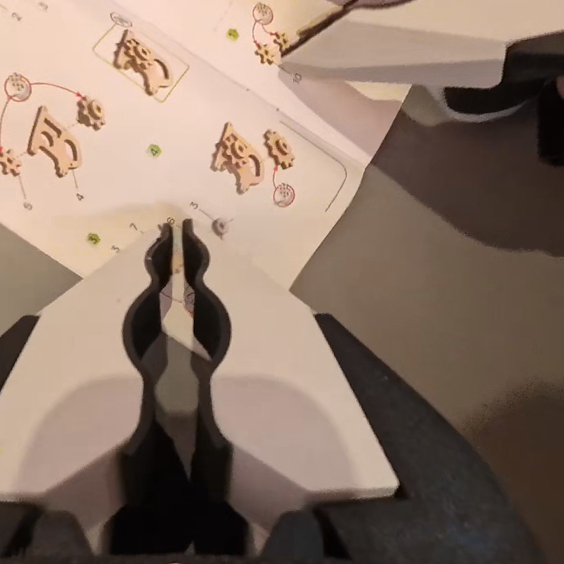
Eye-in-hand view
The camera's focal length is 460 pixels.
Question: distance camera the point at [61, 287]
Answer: 13.7 cm

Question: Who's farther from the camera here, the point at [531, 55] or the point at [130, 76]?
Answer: the point at [130, 76]

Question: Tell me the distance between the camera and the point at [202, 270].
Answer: 11.3 cm

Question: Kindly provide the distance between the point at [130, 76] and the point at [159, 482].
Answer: 13.6 cm

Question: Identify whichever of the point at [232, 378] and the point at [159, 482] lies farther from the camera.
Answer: the point at [159, 482]

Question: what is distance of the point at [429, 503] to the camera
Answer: 6.9 cm

